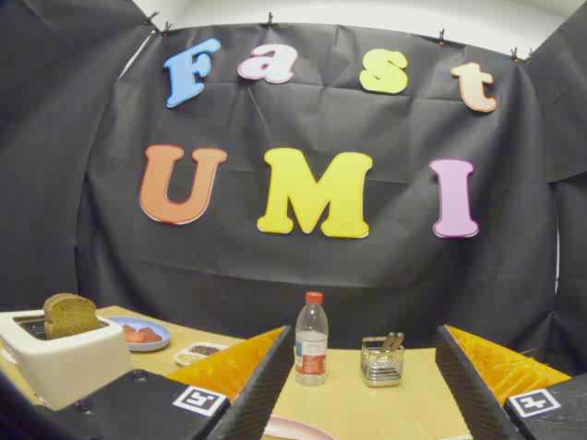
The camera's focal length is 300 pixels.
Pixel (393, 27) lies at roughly 111.3 cm from the camera.
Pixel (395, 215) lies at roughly 95.0 cm from the camera.
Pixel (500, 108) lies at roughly 93.4 cm from the camera.
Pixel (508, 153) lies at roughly 91.1 cm from the camera.
